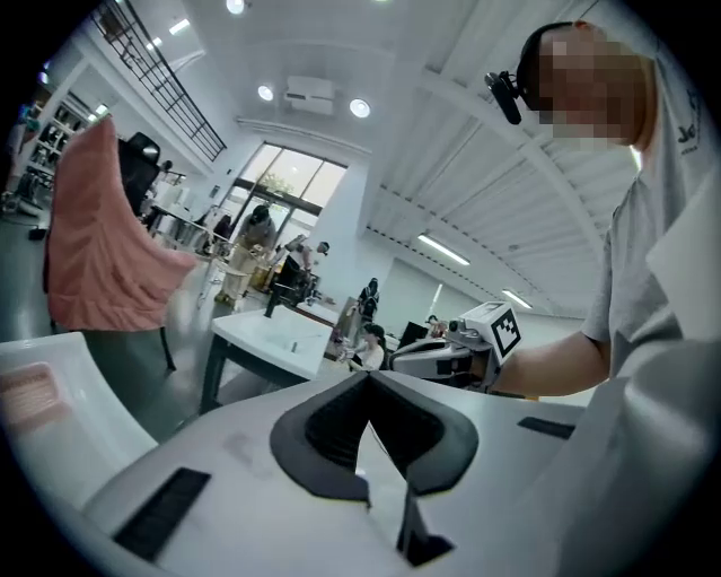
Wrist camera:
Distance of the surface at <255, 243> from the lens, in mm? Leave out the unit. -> 1921
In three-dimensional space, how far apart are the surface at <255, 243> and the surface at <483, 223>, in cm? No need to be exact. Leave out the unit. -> 327
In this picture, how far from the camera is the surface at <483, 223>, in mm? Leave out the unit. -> 2193
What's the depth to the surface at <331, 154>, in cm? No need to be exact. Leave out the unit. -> 470
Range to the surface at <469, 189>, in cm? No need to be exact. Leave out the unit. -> 176
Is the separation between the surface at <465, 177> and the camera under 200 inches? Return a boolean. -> True
